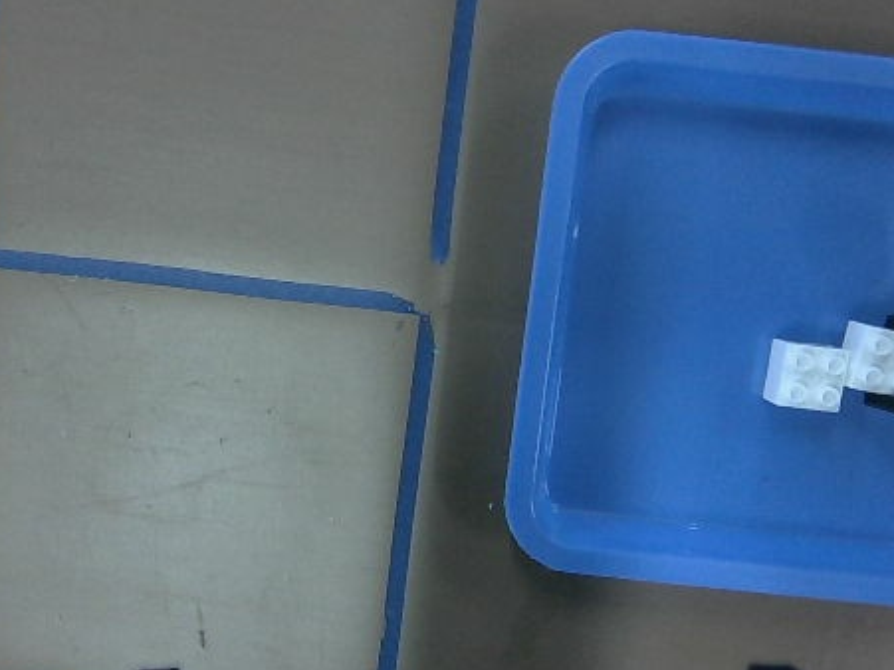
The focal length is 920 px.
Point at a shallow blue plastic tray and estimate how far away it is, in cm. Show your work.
Location: (742, 195)
Edge pixels: (762, 589), (816, 53)
Apparent span = √((816 - 762)² + (589 - 53)²) = 539 px
True span ≈ 26.4 cm
Depth = focal length · true span / apparent span = 920 · 26.4 / 539 = 45.1 cm
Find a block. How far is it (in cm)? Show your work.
Location: (803, 373)
Edge pixels: (768, 371), (843, 382)
Apparent span = √((843 - 768)² + (382 - 371)²) = 76 px
True span ≈ 3.7 cm
Depth = focal length · true span / apparent span = 920 · 3.7 / 76 = 44.8 cm
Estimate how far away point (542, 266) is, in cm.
44.5
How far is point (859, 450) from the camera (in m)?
0.485
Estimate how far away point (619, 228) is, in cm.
47.3
